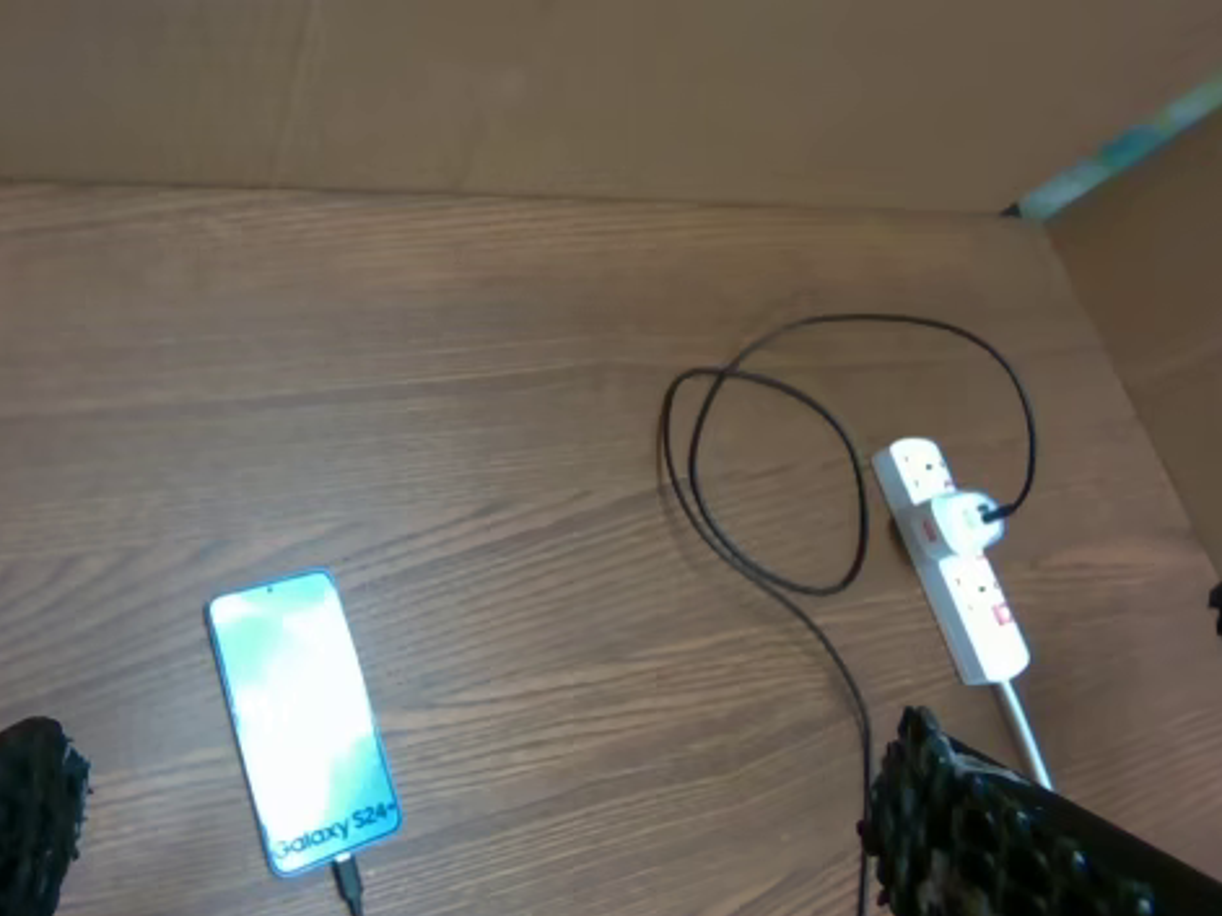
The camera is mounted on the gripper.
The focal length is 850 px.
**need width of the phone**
Around 7.6 cm

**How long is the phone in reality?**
Around 15.5 cm

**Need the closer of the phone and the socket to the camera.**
The phone

